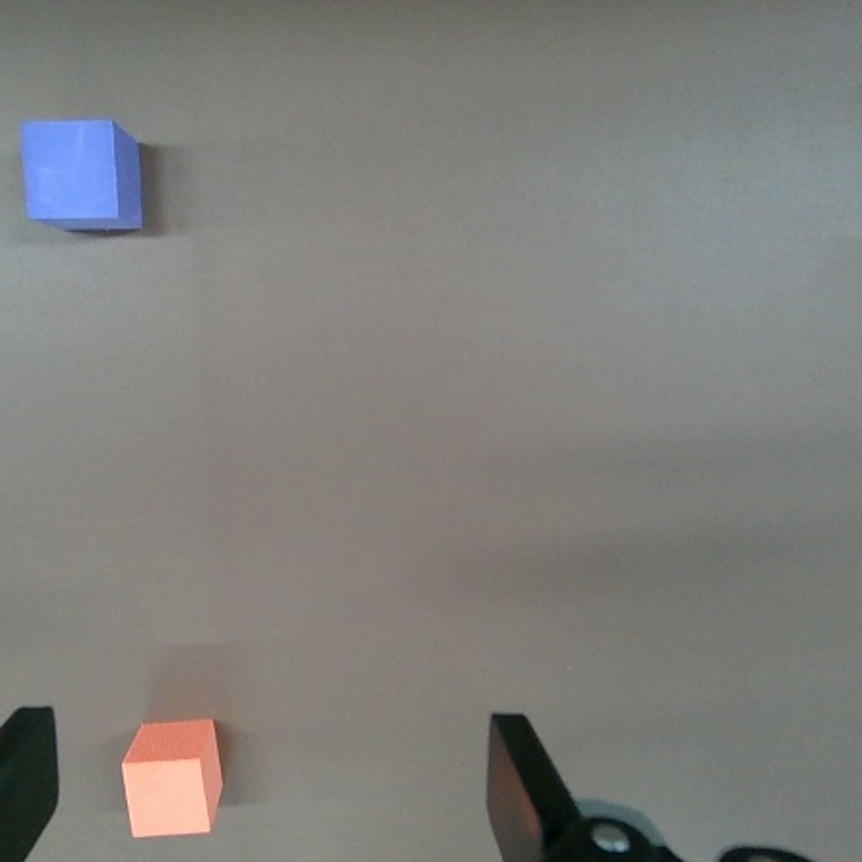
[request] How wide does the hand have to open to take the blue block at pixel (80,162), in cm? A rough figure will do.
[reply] 7 cm
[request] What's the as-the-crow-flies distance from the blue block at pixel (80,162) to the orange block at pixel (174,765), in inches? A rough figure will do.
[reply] 17 in
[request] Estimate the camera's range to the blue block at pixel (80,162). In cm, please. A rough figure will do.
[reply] 47 cm
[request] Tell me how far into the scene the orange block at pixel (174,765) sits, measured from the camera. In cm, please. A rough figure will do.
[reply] 55 cm
